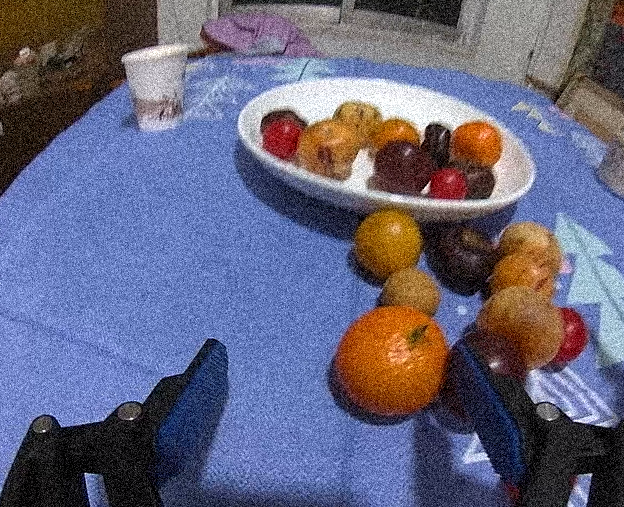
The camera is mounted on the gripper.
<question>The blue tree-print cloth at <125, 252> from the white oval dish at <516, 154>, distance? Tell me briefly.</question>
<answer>I get 323 millimetres.</answer>
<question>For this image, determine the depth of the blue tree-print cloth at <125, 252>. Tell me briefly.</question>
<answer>I'd say 185 millimetres.</answer>
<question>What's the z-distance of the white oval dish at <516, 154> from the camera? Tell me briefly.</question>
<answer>Roughly 255 millimetres.</answer>
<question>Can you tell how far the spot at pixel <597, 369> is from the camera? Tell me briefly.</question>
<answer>The spot at pixel <597, 369> sits about 137 millimetres away.</answer>
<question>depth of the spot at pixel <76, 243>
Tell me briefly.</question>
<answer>185 millimetres, roughly.</answer>
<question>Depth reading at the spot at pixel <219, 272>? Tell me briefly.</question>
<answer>About 181 millimetres from the camera.</answer>
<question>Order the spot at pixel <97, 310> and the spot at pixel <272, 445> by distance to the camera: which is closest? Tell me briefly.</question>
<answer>The spot at pixel <272, 445> is closer to the camera.</answer>
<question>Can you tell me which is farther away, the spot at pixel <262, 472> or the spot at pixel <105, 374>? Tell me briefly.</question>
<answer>The spot at pixel <105, 374>, I'd say.</answer>
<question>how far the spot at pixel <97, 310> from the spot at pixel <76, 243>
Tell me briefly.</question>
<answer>Somewhere around 64 millimetres.</answer>
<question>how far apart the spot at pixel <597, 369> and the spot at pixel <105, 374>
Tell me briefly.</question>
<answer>About 270 millimetres, straight-line.</answer>
